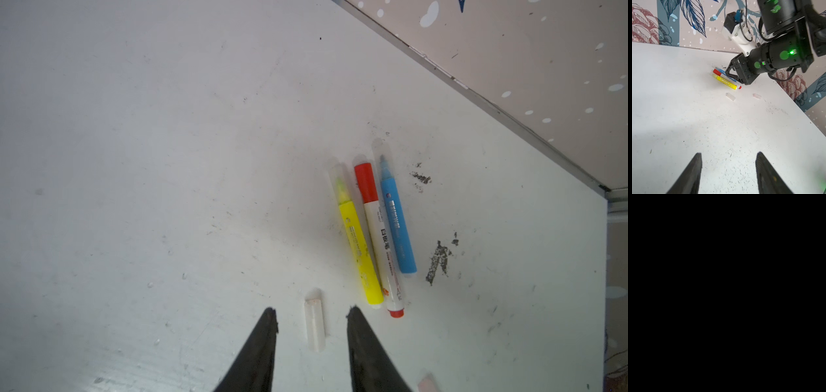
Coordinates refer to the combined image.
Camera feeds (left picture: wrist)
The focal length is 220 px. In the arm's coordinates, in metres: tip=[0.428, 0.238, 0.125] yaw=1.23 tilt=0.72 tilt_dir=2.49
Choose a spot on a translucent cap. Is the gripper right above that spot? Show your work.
Translucent cap: pixel (314, 326)
Where the gripper would land: (279, 279)
Offset right in the image ≈ 0.033 m
Offset up in the image ≈ -0.038 m
Image right, in the arm's axes = (cos(yaw), sin(yaw)) = (cos(1.23), sin(1.23)) = (0.334, 0.942)
Image up, in the arm's axes = (-sin(yaw), cos(yaw)) = (-0.942, 0.334)
Move = offset right × image right + offset up × image up = 0.033 × (0.334, 0.942) + (-0.038) × (-0.942, 0.334) = (0.047, 0.018) m
Target = tip + move = (0.428, 0.238) + (0.047, 0.018) = (0.475, 0.256) m
Distance to move = √(0.047² + 0.018²) = 0.050 m
Lined up (within 0.02 m)? 0.050 ≥ 0.02, so no
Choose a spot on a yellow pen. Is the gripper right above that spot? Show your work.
Yellow pen: pixel (356, 247)
Where the gripper would land: (279, 279)
Offset right in the image ≈ 0.073 m
Offset up in the image ≈ 0.026 m
Image right, in the arm's axes = (cos(yaw), sin(yaw)) = (cos(1.23), sin(1.23)) = (0.334, 0.942)
Image up, in the arm's axes = (-sin(yaw), cos(yaw)) = (-0.942, 0.334)
Move = offset right × image right + offset up × image up = 0.073 × (0.334, 0.942) + 0.026 × (-0.942, 0.334) = (0.000, 0.077) m
Target = tip + move = (0.428, 0.238) + (0.000, 0.077) = (0.428, 0.315) m
Distance to move = √(0.000² + 0.077²) = 0.077 m
Lined up (within 0.02 m)? 0.077 ≥ 0.02, so no
